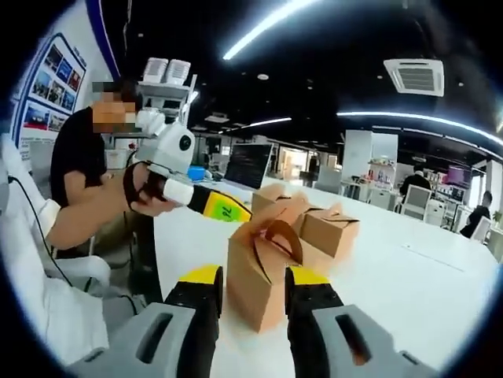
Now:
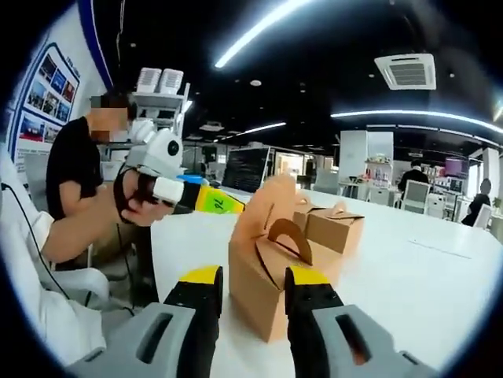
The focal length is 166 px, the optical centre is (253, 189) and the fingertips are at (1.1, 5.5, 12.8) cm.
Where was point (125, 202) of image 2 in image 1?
[135, 194]
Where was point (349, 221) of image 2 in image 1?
[343, 224]
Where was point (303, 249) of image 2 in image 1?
[296, 249]
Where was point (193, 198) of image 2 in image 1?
[202, 204]
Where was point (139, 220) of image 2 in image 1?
[148, 211]
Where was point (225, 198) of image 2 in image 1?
[232, 205]
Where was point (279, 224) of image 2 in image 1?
[276, 225]
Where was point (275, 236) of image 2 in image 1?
[271, 235]
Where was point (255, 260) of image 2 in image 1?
[252, 257]
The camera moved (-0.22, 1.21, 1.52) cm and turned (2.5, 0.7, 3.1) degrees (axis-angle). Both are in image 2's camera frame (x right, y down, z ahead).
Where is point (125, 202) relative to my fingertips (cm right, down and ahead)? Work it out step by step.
In image 1: (135, 194)
Lens distortion: too large to triangulate
Depth by eye ≈ 18.3 cm
Right of the camera ≈ -18.3 cm
Down from the camera ≈ 1.9 cm
From the fingertips = (right, down, depth) - fingertips = (-18.3, 1.9, 18.3) - (1.1, 5.5, 12.8) = (-19.4, -3.6, 5.5) cm
Would closing now pinch that exact spot? no
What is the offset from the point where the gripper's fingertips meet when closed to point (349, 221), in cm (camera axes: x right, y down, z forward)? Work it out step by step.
In image 1: (343, 224)
Lens distortion: too large to triangulate
Depth by eye ≈ 27.2 cm
Right of the camera ≈ 18.0 cm
Down from the camera ≈ 6.0 cm
From the fingertips = (right, down, depth) - fingertips = (18.0, 6.0, 27.2) - (1.1, 5.5, 12.8) = (16.9, 0.5, 14.4) cm
Would closing now pinch that exact spot? no
